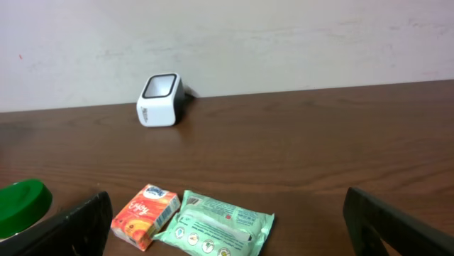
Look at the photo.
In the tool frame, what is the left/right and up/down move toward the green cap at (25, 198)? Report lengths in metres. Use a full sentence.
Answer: In gripper coordinates, pointing the fingers straight at the green cap at (25, 198) calls for a shift of 0.222 m to the left and 0.105 m down.
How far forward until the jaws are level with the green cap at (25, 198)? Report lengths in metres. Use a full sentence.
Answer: To be level with the green cap at (25, 198), the gripper must still advance 0.124 m.
